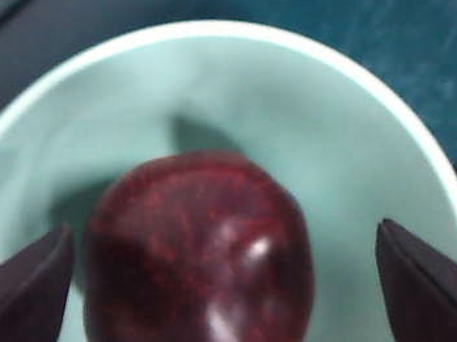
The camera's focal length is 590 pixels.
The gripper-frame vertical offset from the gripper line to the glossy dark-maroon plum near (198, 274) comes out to 1cm down.
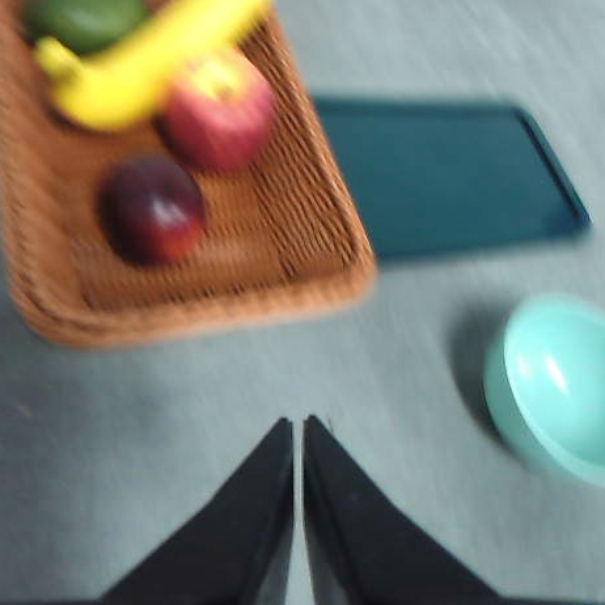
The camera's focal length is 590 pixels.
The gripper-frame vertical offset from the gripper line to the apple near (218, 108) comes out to 5cm up.
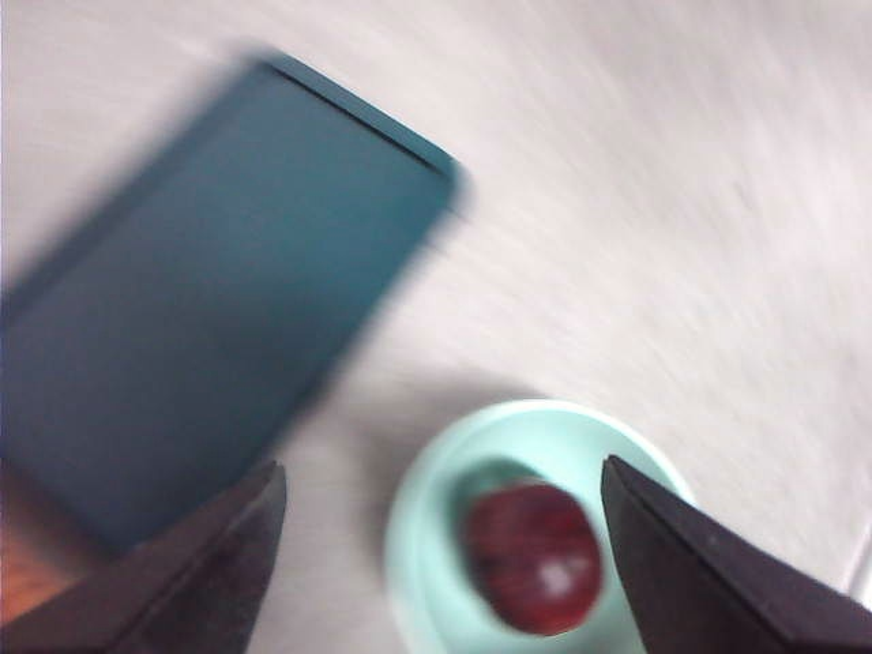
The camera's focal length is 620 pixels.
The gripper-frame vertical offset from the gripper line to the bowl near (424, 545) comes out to 12cm down.
